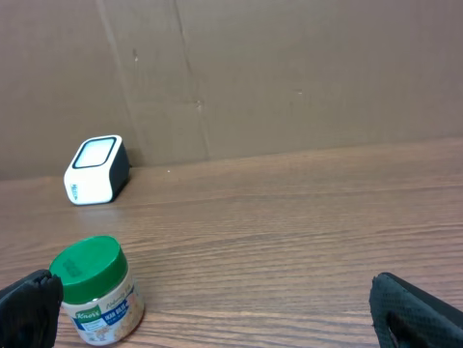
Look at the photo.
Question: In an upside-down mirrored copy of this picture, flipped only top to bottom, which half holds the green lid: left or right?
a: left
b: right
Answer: a

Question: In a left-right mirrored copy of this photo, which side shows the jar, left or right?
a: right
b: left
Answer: a

